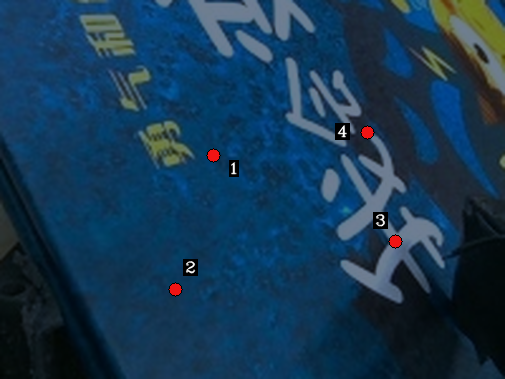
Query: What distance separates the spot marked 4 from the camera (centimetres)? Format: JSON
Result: {"value_cm": 14.2}
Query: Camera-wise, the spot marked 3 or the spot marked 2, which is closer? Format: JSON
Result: {"value": "spot marked 2"}
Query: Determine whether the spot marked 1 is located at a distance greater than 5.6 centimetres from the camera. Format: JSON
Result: {"value": true}
